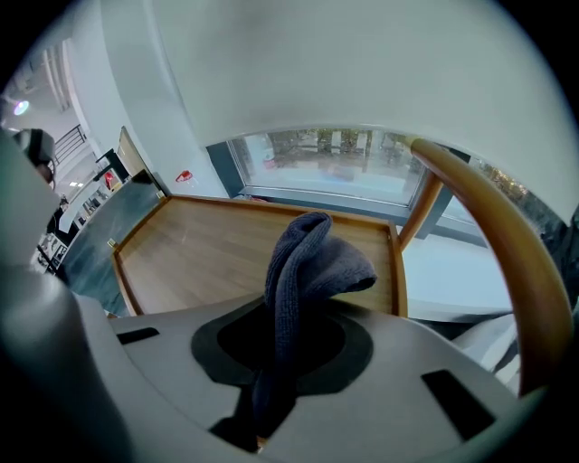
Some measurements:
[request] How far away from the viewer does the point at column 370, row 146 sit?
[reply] 44.0 cm
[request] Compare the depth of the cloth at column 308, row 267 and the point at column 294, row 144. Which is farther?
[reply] the point at column 294, row 144
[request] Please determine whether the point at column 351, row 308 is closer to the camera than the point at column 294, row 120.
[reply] yep
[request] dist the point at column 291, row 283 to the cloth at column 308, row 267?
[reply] 1.5 cm
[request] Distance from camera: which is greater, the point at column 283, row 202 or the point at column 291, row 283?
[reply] the point at column 283, row 202
